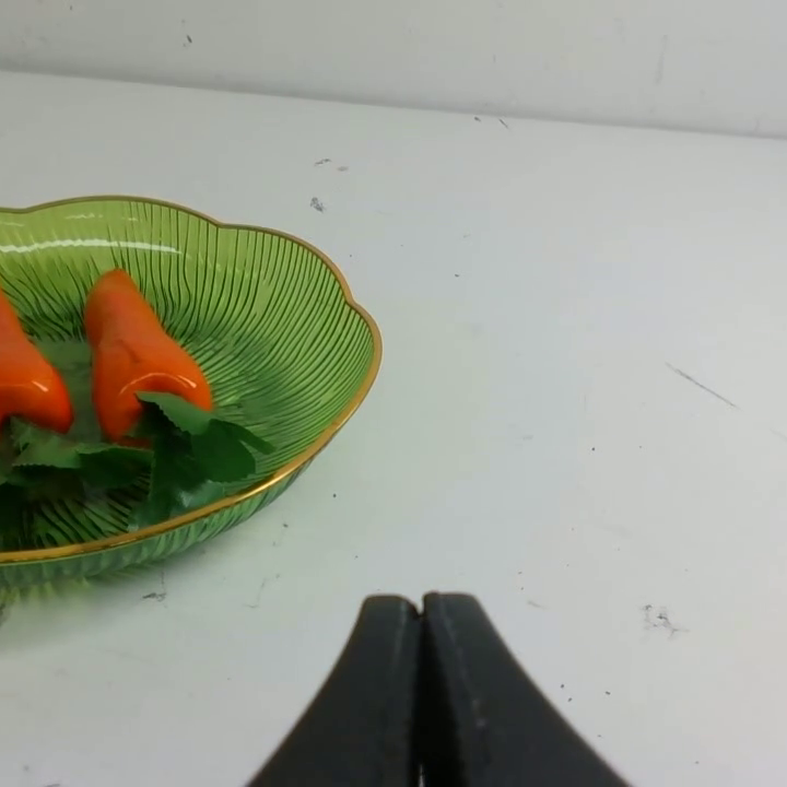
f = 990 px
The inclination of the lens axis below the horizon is 34°.
